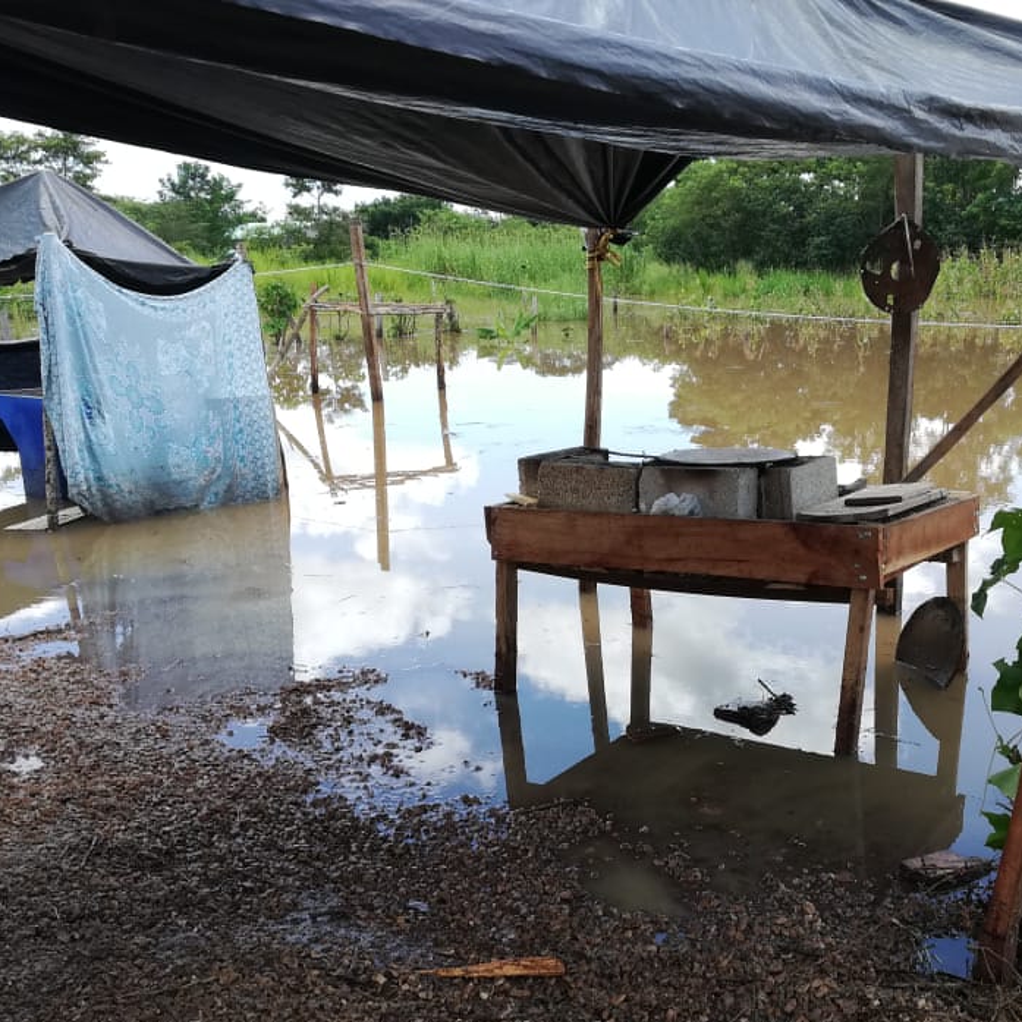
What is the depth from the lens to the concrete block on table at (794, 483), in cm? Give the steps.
Opposite edges: (759, 487), (839, 487)
True span across the view ≈ 33.8 cm
Span in pixels = 839 − 759 = 80 px
Focal length ≈ 1110 px
Distance from the camera = focal length × true span ÷ span in pixels = 1110 × 33.8 ÷ 80 = 469.0 cm
